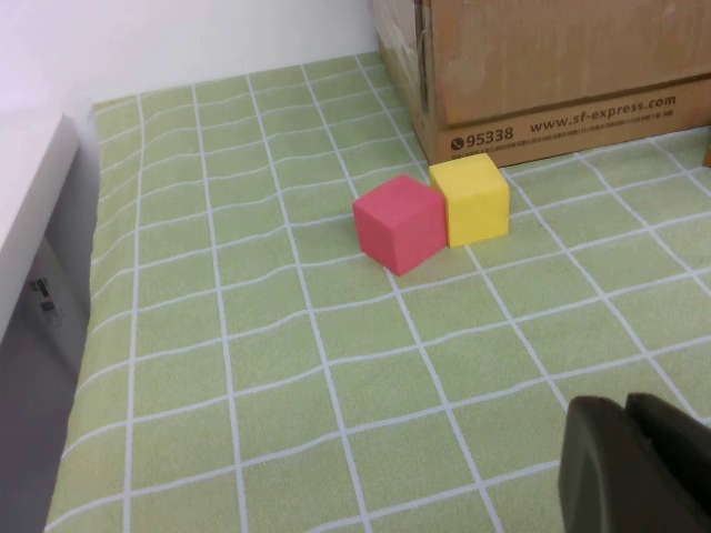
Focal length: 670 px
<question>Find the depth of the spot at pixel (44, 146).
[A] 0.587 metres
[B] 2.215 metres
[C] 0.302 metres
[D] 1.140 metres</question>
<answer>A</answer>
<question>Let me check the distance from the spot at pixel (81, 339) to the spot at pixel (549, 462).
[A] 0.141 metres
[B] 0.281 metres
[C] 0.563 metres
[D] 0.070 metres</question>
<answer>C</answer>
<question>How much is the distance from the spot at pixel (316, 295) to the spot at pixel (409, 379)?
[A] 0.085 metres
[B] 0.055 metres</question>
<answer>A</answer>
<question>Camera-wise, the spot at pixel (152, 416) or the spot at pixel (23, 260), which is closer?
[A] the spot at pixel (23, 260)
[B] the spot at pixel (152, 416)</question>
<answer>B</answer>
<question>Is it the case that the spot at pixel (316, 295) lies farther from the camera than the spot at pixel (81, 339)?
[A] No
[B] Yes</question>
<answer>A</answer>
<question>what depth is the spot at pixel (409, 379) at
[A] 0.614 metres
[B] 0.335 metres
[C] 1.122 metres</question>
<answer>B</answer>
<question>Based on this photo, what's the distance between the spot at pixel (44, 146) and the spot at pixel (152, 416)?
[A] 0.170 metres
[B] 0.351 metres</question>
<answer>B</answer>
